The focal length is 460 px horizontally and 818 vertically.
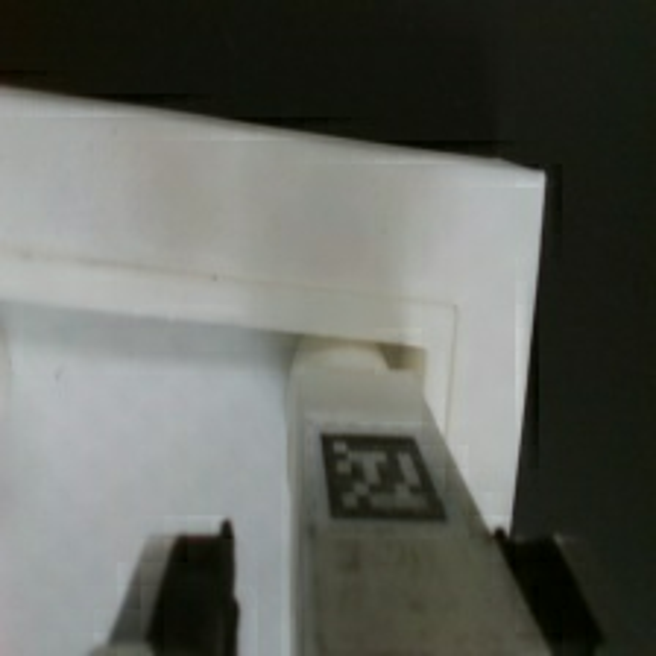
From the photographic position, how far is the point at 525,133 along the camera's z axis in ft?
0.465

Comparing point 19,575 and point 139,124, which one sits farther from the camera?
point 19,575

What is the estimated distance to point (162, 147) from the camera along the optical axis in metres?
0.105

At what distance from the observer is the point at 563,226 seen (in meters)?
0.147

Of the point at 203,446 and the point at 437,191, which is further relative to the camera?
the point at 203,446

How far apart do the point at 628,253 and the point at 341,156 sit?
103 mm

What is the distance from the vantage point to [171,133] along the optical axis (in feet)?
0.345

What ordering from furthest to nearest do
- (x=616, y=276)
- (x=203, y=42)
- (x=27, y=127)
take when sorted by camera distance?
(x=616, y=276)
(x=203, y=42)
(x=27, y=127)

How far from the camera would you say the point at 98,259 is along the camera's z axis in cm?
10.8

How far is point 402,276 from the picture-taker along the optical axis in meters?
0.115

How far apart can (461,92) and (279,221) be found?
2.50 inches

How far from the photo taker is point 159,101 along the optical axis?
13.1 cm

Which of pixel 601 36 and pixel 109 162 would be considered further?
pixel 601 36

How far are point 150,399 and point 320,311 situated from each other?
60 millimetres

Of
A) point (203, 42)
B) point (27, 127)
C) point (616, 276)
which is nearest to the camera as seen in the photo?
point (27, 127)

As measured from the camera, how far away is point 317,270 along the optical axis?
0.113 m

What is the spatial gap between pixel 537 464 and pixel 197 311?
0.382 feet

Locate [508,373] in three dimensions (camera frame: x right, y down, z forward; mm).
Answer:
(46, 7, 121)

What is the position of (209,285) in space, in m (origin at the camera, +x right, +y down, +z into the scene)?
(-0.030, -0.005, 0.111)

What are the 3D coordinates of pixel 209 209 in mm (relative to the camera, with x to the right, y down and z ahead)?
(-29, -15, 108)

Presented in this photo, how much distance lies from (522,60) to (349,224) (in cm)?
6.7

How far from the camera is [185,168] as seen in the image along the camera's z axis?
4.20 inches

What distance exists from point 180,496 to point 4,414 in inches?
2.05
